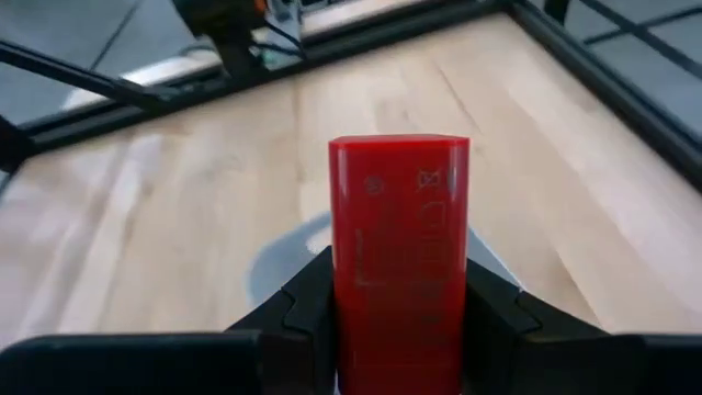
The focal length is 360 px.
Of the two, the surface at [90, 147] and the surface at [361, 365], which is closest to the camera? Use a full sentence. Of the surface at [90, 147] and the surface at [361, 365], the lower depth value goes to the surface at [361, 365].
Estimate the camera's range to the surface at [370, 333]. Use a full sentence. The distance from the camera to the surface at [370, 333] comes out to 7.1 cm.
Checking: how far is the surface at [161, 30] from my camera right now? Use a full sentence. Seen from the camera, the surface at [161, 30] lies at a depth of 292.3 cm.
